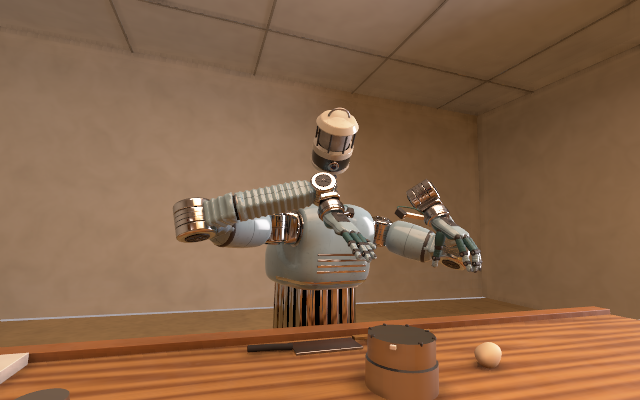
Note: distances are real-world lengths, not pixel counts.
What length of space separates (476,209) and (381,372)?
6.411 metres

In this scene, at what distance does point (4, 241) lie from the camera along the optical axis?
12.563ft

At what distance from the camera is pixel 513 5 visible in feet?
11.293

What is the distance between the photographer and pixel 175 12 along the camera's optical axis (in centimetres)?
368.9

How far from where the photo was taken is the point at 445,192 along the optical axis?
238.46 inches

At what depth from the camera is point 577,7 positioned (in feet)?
11.309

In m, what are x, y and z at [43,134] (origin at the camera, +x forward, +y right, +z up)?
(4.063, -3.528, 0.836)

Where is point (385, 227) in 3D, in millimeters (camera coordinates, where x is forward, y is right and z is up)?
(1165, 240, -101)

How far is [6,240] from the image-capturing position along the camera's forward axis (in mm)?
3836

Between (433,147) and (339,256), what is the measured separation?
559.2cm

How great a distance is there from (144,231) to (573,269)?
6095 millimetres

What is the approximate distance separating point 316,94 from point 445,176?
288.8 cm

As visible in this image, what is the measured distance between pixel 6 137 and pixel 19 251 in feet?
4.650

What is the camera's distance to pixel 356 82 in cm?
524.2

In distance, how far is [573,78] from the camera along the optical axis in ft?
15.681

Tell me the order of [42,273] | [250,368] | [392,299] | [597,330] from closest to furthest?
[250,368] → [597,330] → [42,273] → [392,299]

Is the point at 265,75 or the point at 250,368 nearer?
the point at 250,368

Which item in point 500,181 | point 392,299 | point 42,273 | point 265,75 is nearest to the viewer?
point 42,273

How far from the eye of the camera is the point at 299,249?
1.004m

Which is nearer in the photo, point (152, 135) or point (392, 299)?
point (152, 135)

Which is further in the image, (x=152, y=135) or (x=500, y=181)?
(x=500, y=181)

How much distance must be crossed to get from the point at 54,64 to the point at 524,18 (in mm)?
5852

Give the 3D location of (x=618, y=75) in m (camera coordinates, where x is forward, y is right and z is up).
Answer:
(4.244, 3.977, 1.659)
